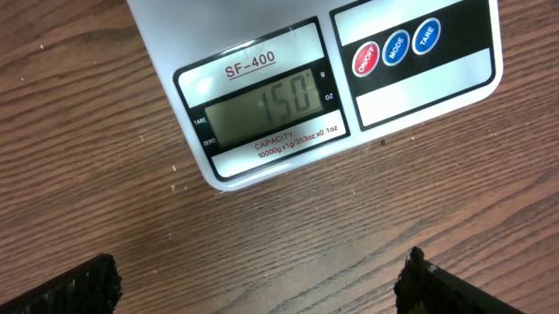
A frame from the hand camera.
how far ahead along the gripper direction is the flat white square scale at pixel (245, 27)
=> 70 mm
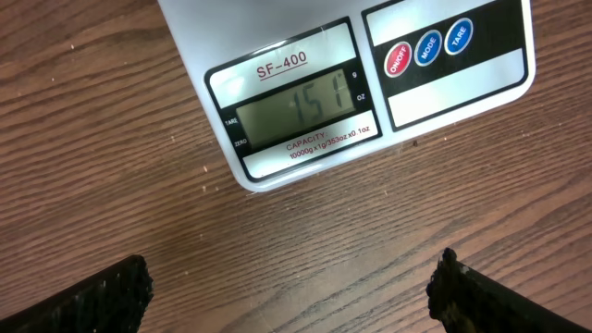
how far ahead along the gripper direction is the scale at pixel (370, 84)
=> 69 mm
